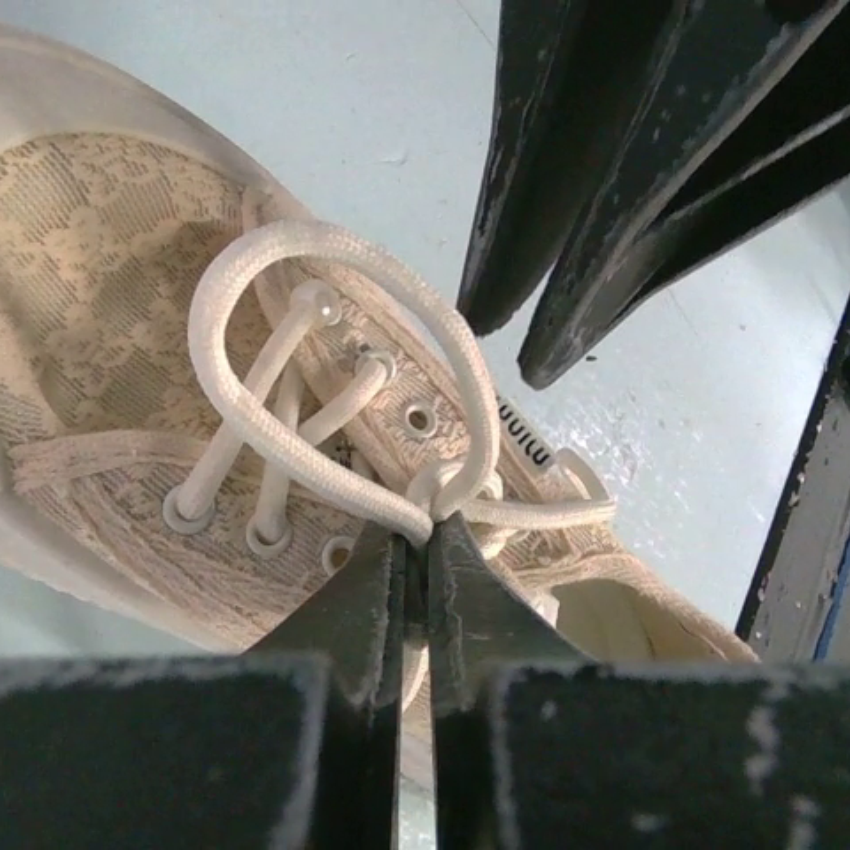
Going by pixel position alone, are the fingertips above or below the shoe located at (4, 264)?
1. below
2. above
1
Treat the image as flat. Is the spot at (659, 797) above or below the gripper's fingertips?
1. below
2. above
1
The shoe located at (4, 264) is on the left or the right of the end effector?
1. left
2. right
1
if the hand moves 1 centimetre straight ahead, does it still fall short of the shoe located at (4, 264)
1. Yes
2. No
1
